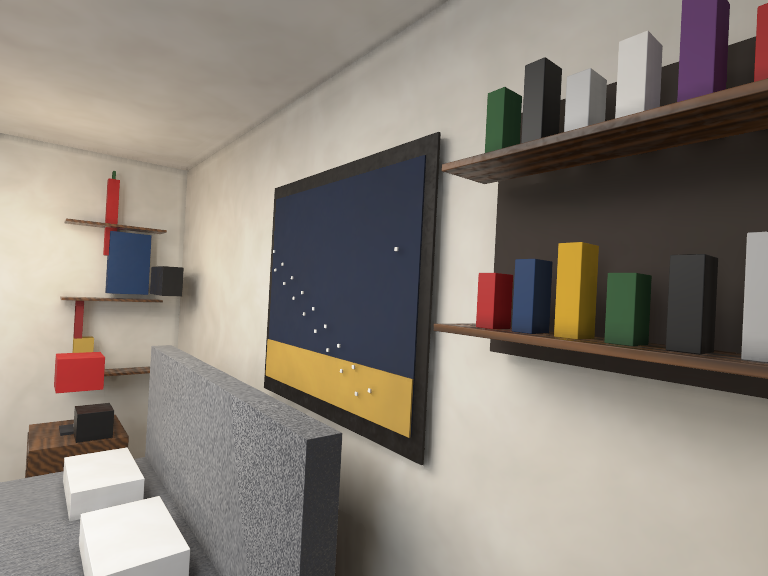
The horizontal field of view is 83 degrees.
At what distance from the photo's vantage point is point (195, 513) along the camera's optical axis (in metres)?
1.944

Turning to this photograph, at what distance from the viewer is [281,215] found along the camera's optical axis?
2.346 metres

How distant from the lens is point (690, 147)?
878mm

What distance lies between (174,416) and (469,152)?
1.969 meters

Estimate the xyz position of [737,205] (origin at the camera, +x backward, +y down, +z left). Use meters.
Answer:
(-0.815, -0.154, -0.659)

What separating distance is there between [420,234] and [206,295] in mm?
2502

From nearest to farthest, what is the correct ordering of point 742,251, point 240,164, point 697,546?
point 742,251
point 697,546
point 240,164

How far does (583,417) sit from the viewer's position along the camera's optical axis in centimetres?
109.1

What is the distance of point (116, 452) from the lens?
2.484 metres

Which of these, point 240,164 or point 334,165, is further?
point 240,164

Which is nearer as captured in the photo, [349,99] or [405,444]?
[405,444]

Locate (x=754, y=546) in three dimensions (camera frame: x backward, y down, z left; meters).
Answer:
(-0.827, 0.489, -0.701)

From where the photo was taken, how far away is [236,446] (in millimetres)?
1610

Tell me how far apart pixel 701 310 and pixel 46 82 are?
3.067m

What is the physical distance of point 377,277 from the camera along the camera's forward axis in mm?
1672

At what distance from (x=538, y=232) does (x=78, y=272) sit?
377.8 cm

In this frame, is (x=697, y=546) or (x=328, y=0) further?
(x=328, y=0)

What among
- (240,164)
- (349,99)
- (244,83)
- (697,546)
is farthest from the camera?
(240,164)

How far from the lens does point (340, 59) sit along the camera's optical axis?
1955 mm

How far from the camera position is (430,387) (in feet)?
4.941

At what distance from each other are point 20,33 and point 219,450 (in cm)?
197.0

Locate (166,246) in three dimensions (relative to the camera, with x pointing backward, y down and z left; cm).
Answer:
(-397.1, -37.7, 197.6)

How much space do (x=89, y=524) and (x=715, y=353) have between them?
2.178 metres
